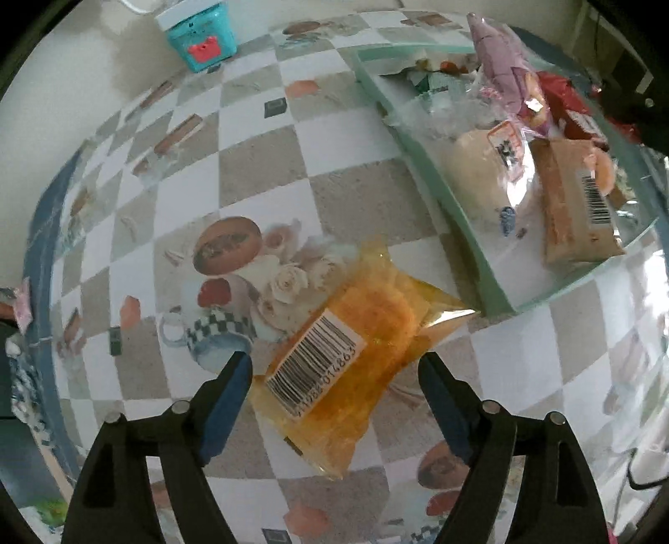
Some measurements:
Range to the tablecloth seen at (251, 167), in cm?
Approximately 16.8cm
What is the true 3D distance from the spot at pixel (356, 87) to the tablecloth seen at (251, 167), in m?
Approximately 0.119m
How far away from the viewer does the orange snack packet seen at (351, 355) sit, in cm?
Approximately 10.4cm
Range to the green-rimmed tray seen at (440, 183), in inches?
Approximately 4.9in
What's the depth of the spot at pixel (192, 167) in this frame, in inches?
Approximately 7.0in
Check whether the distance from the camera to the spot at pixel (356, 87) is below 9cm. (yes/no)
No
